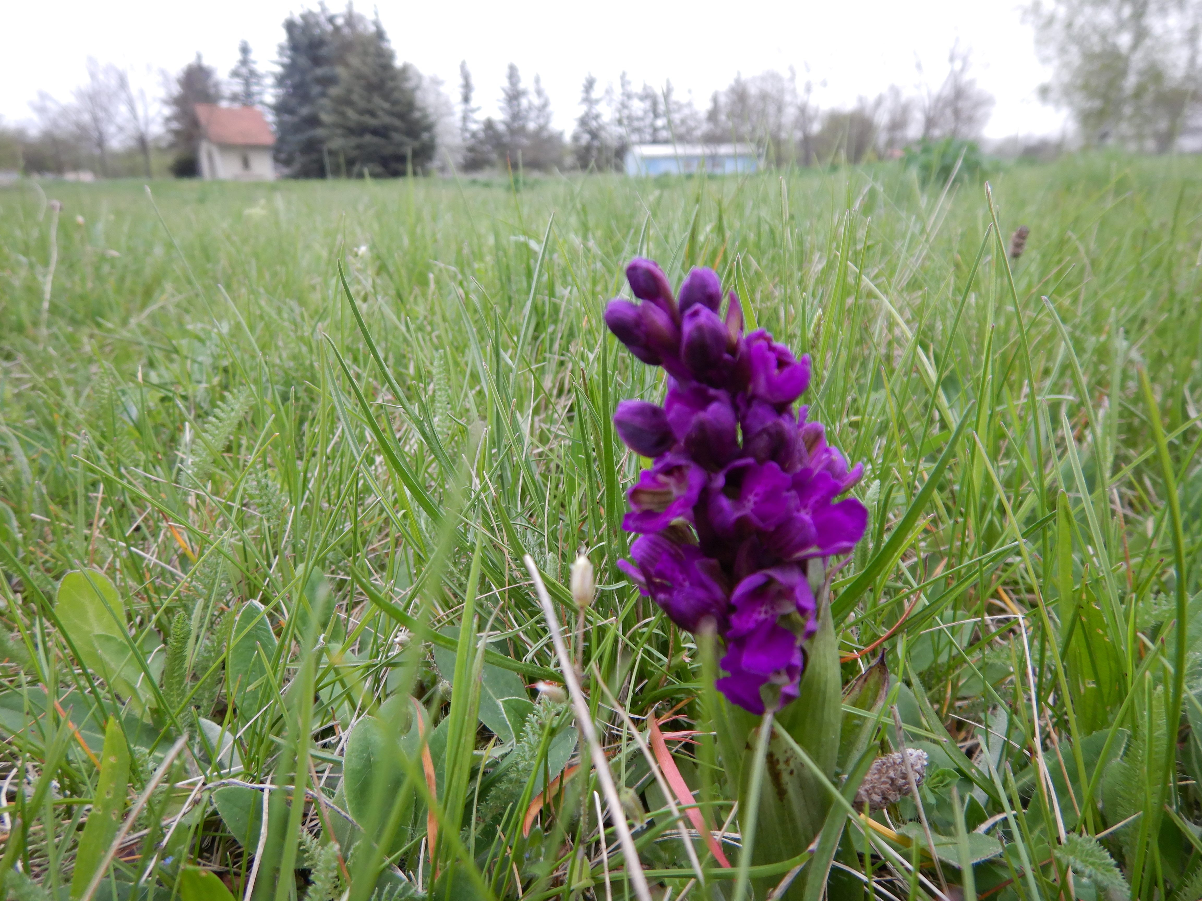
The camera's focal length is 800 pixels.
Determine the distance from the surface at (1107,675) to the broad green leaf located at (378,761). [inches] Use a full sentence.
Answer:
A string stretched from the surface at (1107,675) to the broad green leaf located at (378,761) would measure 5.7 in.
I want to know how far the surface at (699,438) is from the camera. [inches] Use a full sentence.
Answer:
Relative to the camera, the surface at (699,438) sits at a depth of 5.2 in.
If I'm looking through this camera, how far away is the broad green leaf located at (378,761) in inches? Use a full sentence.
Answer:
In this image, the depth of the broad green leaf located at (378,761) is roughly 6.1 in.
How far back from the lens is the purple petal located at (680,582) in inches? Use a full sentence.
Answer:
From the lens, the purple petal located at (680,582) is about 5.4 in away.
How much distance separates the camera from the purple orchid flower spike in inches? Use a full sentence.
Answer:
From the viewpoint of this photo, the purple orchid flower spike is 5.3 in away.
